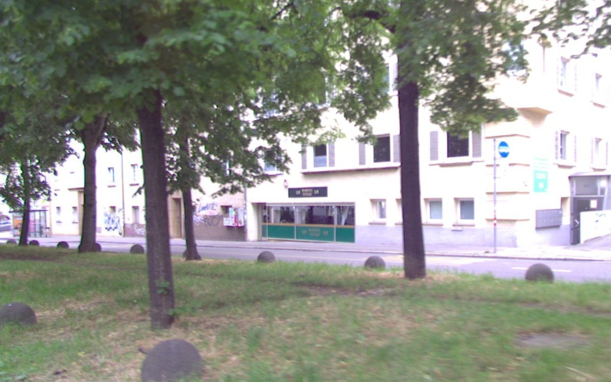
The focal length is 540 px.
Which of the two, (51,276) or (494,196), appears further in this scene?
(494,196)

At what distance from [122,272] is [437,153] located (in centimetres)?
1293

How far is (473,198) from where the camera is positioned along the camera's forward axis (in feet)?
66.5

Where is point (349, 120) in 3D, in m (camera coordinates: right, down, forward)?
(0.88, -1.32, 10.39)

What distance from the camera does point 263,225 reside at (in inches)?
1206

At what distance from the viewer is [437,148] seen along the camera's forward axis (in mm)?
21114

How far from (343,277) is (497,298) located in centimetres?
344

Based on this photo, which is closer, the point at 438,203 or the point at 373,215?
the point at 438,203

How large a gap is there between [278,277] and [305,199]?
1700cm

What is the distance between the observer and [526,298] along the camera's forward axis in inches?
257

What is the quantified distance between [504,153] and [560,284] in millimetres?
10545

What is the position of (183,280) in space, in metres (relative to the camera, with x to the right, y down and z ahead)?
(-2.30, 1.68, 10.67)

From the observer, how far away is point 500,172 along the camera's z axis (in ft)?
56.6

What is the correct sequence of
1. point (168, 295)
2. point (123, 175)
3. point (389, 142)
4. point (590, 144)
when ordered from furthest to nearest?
point (123, 175) → point (389, 142) → point (590, 144) → point (168, 295)

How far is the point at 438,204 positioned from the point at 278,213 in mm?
10504

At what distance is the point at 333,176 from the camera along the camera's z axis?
25715mm

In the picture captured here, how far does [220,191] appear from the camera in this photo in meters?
10.0

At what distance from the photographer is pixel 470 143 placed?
19.9 metres

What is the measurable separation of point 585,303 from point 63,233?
53177 mm

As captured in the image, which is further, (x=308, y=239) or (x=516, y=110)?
(x=308, y=239)

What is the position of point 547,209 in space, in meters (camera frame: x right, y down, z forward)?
(9.65, 0.67, 20.32)

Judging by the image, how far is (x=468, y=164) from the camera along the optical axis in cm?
2004

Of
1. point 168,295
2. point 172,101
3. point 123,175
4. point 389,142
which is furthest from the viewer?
point 123,175
